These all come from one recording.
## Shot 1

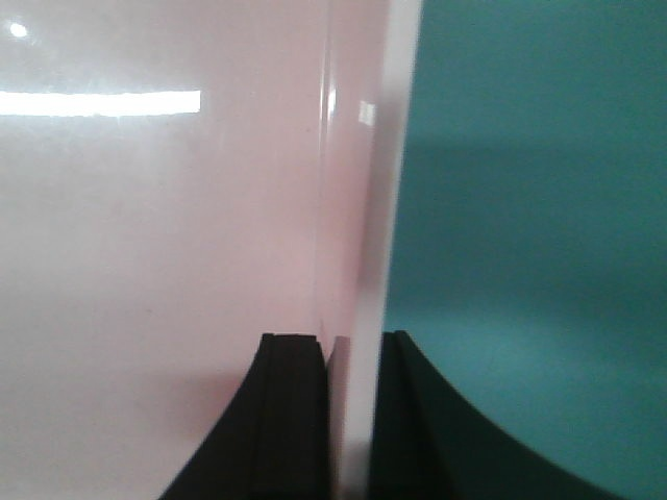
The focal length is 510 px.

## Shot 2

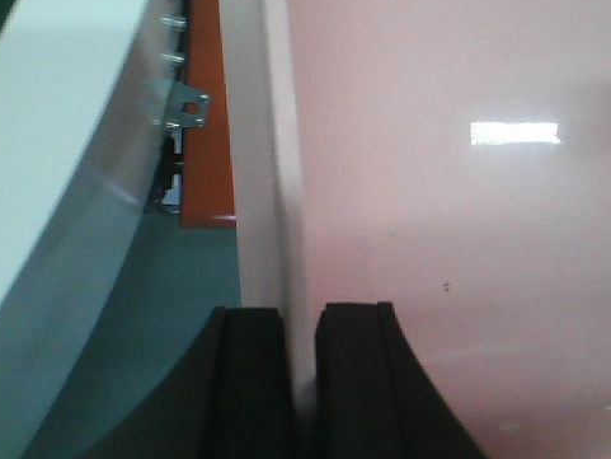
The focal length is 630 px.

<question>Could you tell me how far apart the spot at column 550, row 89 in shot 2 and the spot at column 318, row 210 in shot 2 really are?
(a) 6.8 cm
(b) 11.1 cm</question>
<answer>(b) 11.1 cm</answer>
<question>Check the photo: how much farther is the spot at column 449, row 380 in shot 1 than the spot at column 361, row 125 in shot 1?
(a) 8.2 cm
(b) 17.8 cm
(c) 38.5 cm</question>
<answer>(c) 38.5 cm</answer>
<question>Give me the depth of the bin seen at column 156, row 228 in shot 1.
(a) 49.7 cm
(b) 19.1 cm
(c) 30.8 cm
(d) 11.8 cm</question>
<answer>(b) 19.1 cm</answer>
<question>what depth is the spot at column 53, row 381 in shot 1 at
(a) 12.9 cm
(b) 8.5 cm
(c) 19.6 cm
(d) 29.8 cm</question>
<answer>(c) 19.6 cm</answer>
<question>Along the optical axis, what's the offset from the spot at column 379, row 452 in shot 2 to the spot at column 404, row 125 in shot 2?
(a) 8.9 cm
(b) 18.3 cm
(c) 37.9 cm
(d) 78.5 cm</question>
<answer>(b) 18.3 cm</answer>
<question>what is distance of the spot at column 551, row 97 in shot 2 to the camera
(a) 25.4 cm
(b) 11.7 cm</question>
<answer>(a) 25.4 cm</answer>
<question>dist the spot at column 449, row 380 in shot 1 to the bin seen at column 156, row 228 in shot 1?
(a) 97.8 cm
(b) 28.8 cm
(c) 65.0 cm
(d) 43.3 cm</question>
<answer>(d) 43.3 cm</answer>
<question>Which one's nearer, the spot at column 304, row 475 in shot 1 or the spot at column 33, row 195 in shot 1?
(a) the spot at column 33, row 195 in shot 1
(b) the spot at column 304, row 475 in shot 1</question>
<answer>(b) the spot at column 304, row 475 in shot 1</answer>
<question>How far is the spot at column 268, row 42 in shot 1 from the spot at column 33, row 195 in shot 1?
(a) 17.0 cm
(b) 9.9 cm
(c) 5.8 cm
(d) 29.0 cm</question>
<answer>(b) 9.9 cm</answer>
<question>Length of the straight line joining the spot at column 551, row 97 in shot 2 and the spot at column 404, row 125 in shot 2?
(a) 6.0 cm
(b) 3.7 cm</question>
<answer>(a) 6.0 cm</answer>
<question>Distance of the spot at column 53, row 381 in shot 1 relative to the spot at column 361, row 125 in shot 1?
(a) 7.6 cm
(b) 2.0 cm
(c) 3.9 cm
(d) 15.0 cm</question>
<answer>(d) 15.0 cm</answer>
